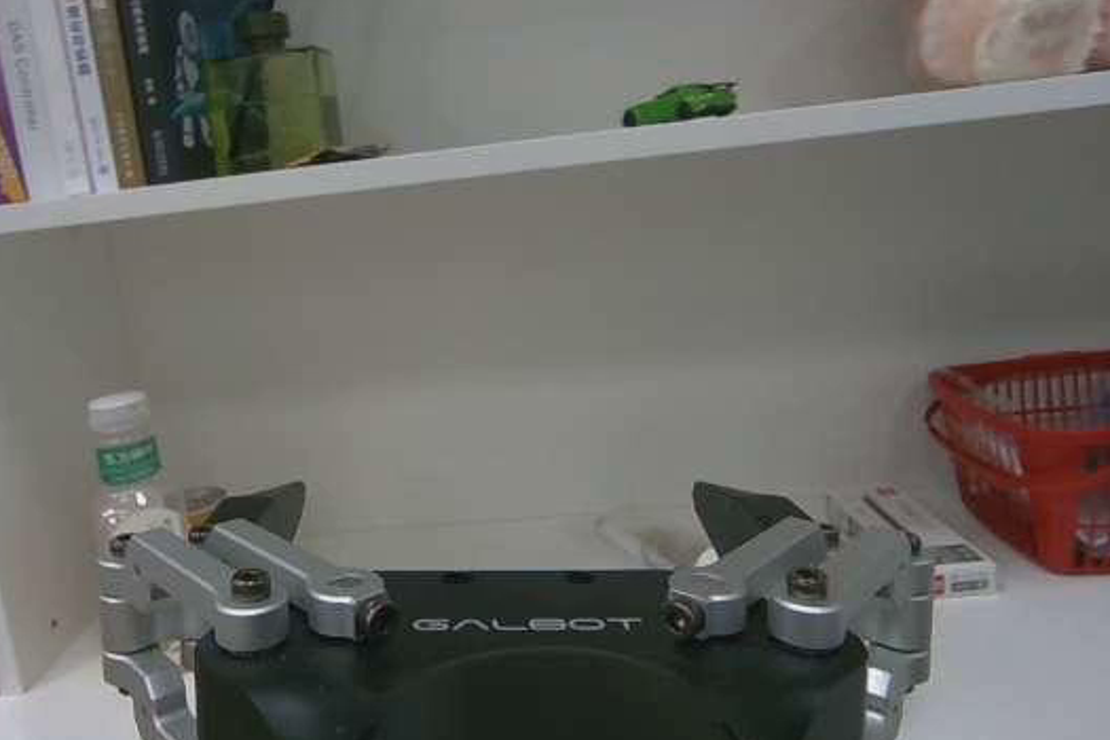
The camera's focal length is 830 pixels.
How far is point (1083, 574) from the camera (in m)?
0.582
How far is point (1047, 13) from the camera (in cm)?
46.4
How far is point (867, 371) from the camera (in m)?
0.732
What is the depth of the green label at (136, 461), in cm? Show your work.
Physical span ≈ 3.9 cm
Opposite edges: (101, 469), (158, 457)
Span in pixels = √((158 − 101)² + (469 − 457)²) = 58 px
Distance from the camera = focal length × physical span / span in pixels = 830 × 3.9 / 58 = 55.8 cm
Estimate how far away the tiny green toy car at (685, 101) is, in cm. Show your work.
Physical span ≈ 7.2 cm
Opposite edges: (627, 110), (736, 95)
Span in pixels = √((736 − 627)² + (110 − 95)²) = 110 px
Distance from the camera = focal length × physical span / span in pixels = 830 × 7.2 / 110 = 54.3 cm
